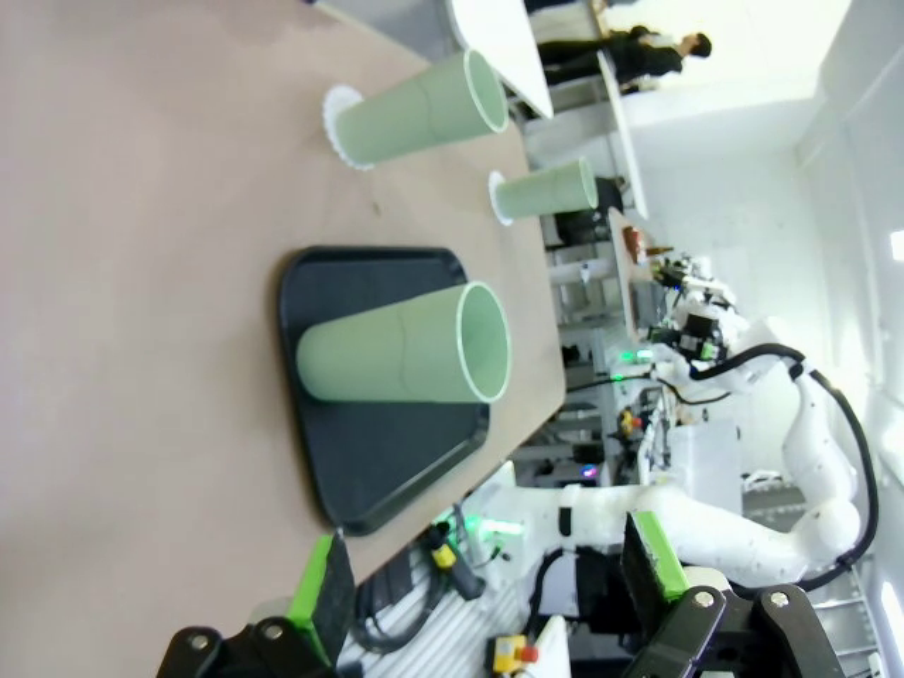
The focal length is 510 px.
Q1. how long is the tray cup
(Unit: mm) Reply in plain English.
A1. Best guess, 172 mm.

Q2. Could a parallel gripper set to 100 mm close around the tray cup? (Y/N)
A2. Y

